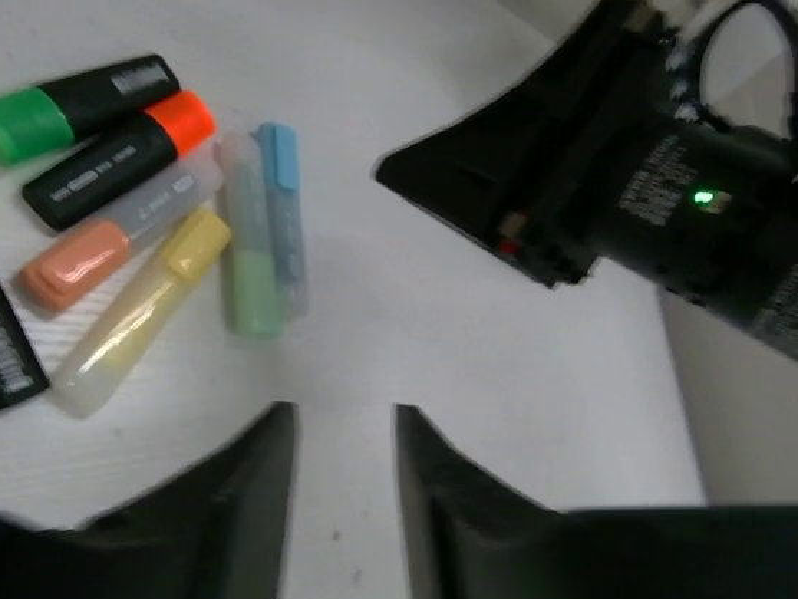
> Can I get the width of the yellow cap at <200, 240>? Answer in centimetres. Answer in JSON.
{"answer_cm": 2.3}
> What's the real length of the yellow highlighter at <98, 365>, longest dimension? Answer in centimetres. Answer in JSON.
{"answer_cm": 11.6}
> How much distance lies between the yellow highlighter at <98, 365> and the pale translucent green highlighter at <254, 290>, point to point? Answer in centimetres. Answer in JSON.
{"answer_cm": 8.6}
> Estimate depth: the yellow highlighter at <98, 365>. Answer in centimetres. Answer in JSON.
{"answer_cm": 24.4}
> Does the yellow highlighter at <98, 365> measure less than 5 centimeters from side to side? Answer in JSON.
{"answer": true}
> Along the viewing direction, how far away is the yellow cap at <200, 240>? Answer in centimetres. Answer in JSON.
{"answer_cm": 27.8}
> i need the depth for the pale translucent green highlighter at <254, 290>
Answer in centimetres. Answer in JSON.
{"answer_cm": 29.4}
